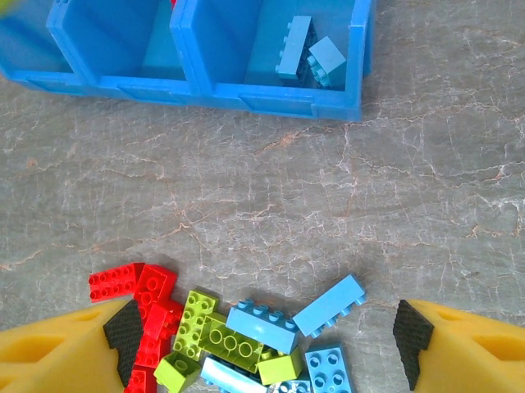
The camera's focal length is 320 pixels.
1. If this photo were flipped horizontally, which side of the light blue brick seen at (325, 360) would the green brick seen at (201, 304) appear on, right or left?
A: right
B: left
A: right
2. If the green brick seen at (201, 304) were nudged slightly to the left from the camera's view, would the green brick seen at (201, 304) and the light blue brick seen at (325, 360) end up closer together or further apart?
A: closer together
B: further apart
B: further apart
